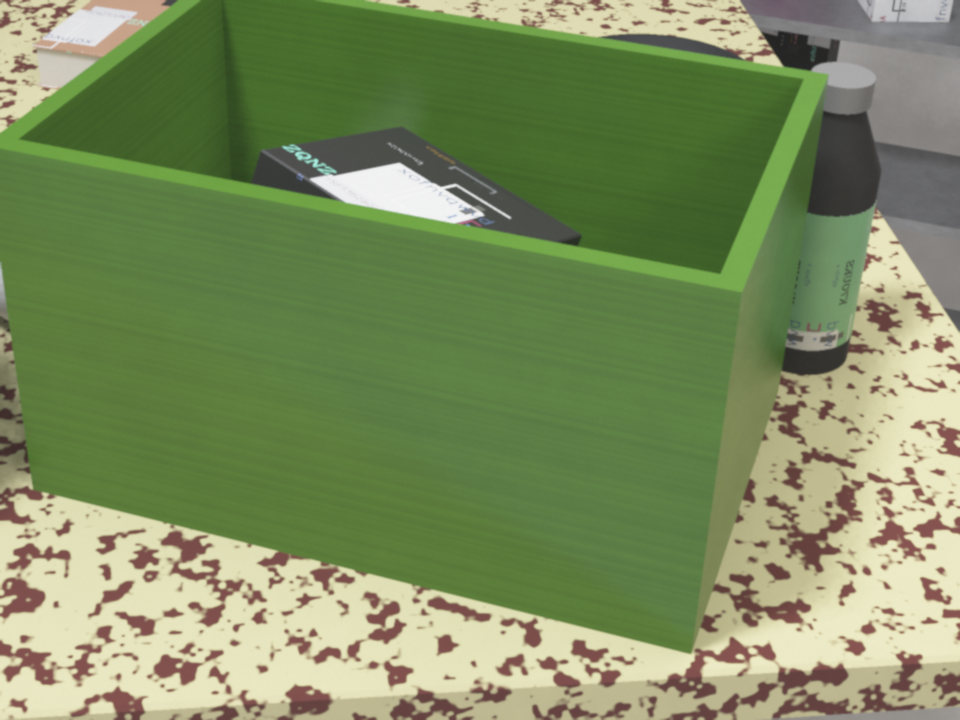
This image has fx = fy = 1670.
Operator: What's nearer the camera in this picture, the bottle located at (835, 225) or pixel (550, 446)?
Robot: Pixel (550, 446).
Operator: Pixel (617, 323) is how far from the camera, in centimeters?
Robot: About 60.1 centimeters.
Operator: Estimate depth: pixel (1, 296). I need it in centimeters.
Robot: About 82.8 centimeters.
